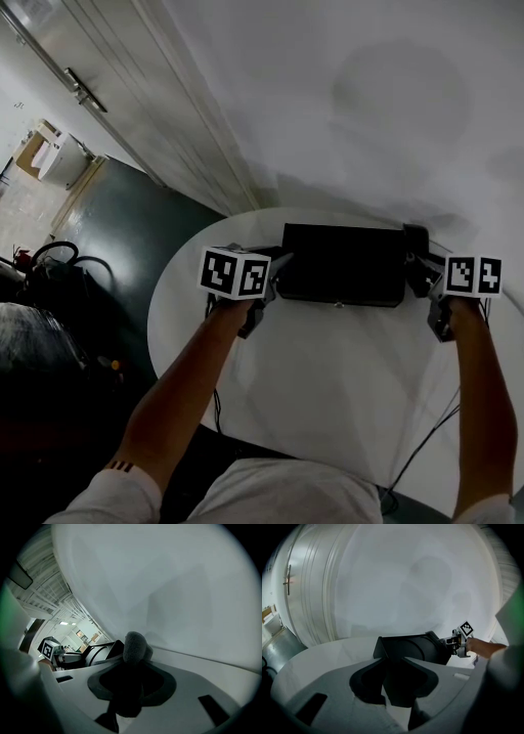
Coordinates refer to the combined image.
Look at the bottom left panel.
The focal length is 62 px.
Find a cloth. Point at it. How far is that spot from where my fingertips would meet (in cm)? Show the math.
Where the fingertips would meet: at (128, 657), depth: about 10.7 cm
Cloth: at (135, 645), depth: about 10.0 cm
Forward = object depth - fingertip depth = 10.0 - 10.7 = -0.7 cm
Right of the fingertips: about 1.2 cm
Down from the fingertips: about -2.6 cm
Total distance = sqrt(forward^2 + right^2 + down^2) = sqrt((-0.7)^2 + 1.2^2 + (-2.6)^2) = 2.9 cm
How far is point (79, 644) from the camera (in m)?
5.108
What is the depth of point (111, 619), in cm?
29.3
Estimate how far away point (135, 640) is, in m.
0.102
